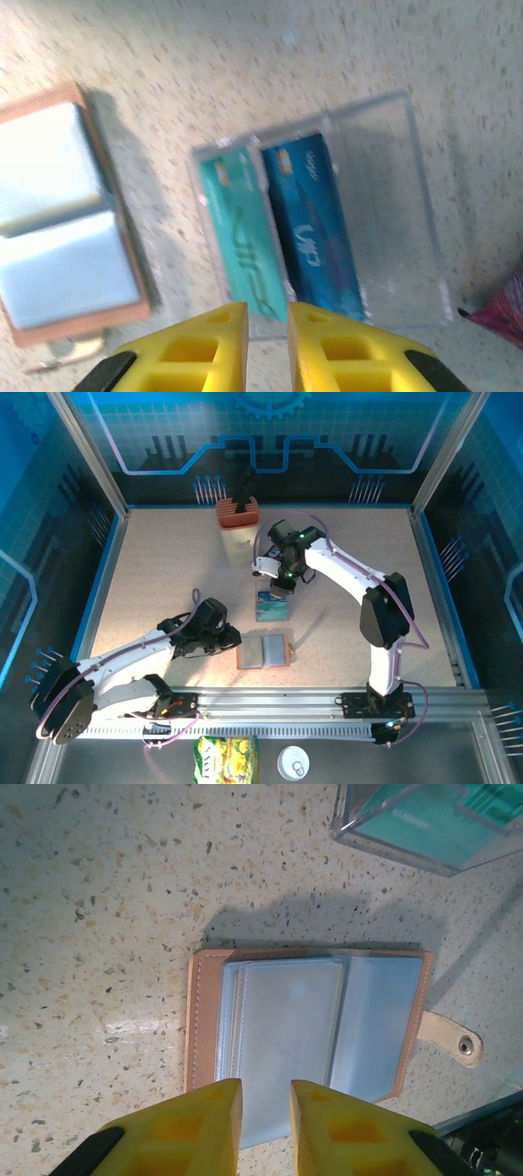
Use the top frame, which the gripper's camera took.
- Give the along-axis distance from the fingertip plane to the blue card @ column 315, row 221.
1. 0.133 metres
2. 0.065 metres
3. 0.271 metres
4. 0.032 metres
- 2
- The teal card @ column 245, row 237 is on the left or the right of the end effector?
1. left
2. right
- 1
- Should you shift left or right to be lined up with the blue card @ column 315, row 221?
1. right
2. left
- 1
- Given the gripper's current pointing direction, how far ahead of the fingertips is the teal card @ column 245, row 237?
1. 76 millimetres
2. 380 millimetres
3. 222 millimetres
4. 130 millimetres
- 1
